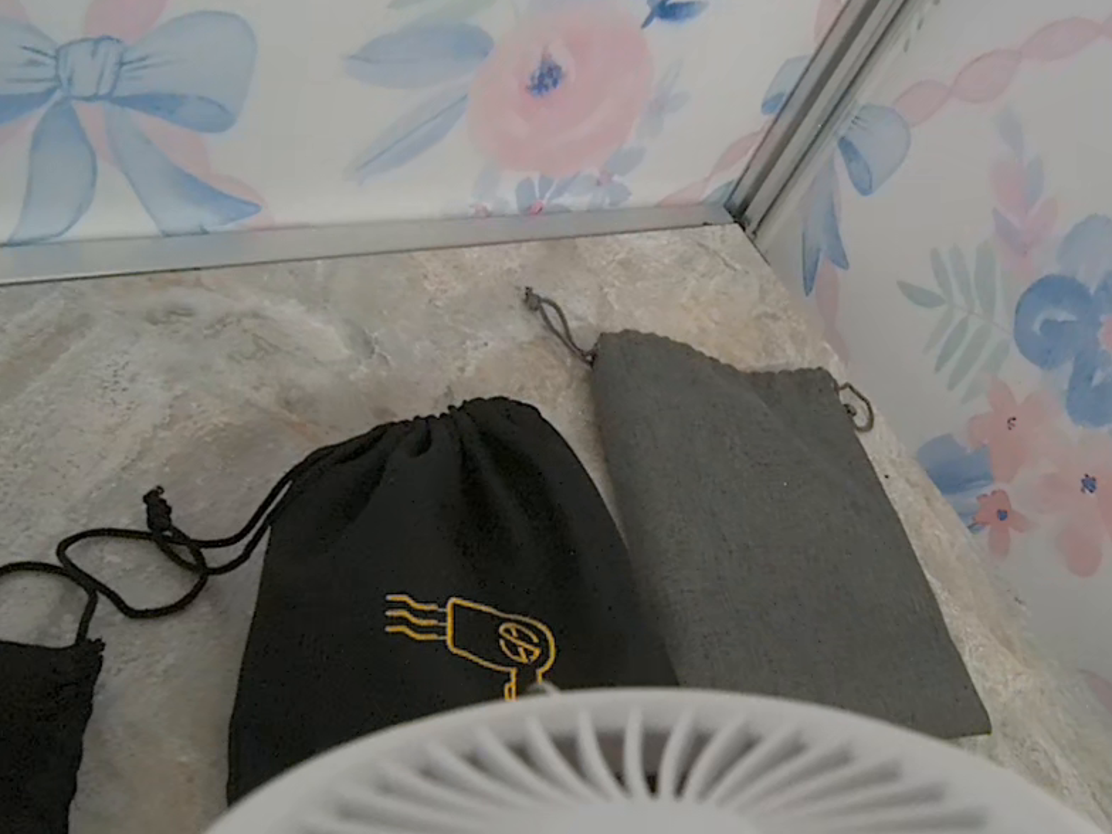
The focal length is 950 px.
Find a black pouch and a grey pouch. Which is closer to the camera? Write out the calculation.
Black pouch: at (447, 573), depth ≈ 34.6 cm
Grey pouch: at (777, 568), depth ≈ 52.1 cm
Comparison: 34.6 < 52.1
Closer: black pouch
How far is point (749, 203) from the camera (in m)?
0.79
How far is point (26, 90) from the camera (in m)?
0.41
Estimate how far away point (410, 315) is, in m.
0.53
